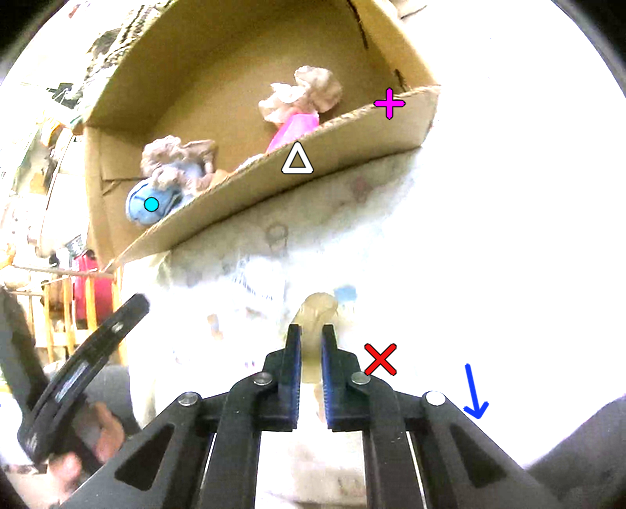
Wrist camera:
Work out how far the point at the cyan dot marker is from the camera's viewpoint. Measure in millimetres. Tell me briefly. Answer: Approximately 183 millimeters.
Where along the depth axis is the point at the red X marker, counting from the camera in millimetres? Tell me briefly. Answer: The depth is 124 millimeters.
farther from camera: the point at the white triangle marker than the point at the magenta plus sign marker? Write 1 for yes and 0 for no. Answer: 1
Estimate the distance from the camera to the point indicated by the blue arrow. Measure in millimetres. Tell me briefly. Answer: 81 millimeters, roughly.
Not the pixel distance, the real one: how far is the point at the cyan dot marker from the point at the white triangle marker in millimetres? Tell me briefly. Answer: Looks like 170 millimeters.
